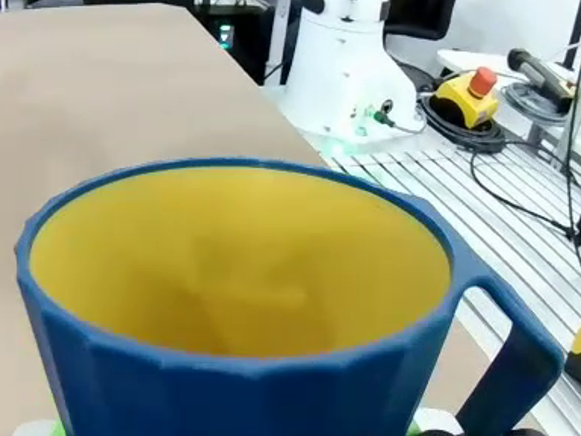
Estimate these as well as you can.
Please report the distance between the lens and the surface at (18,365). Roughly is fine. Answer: 20 centimetres
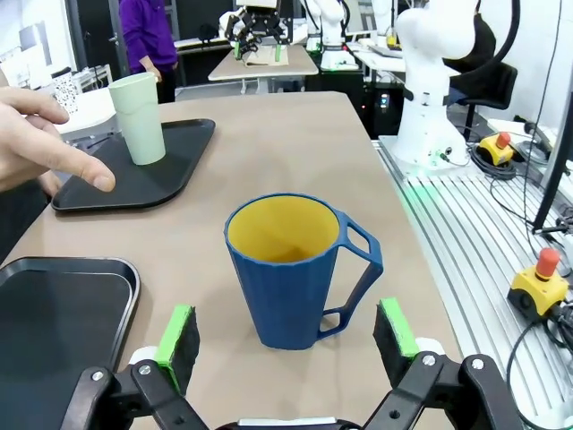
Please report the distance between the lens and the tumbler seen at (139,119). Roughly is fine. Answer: 51 centimetres
